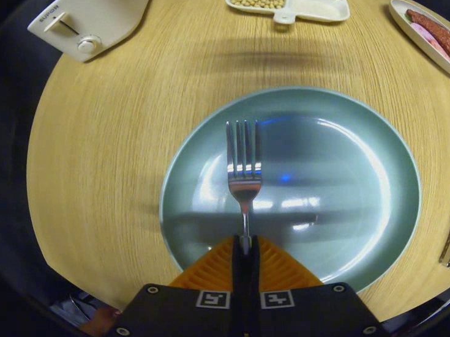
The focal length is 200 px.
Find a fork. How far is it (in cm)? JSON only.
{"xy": [245, 182], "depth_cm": 14.5}
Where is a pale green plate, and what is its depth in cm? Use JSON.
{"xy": [338, 200], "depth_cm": 15.1}
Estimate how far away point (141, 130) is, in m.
0.181
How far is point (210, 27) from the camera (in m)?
0.186
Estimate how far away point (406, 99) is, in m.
0.156
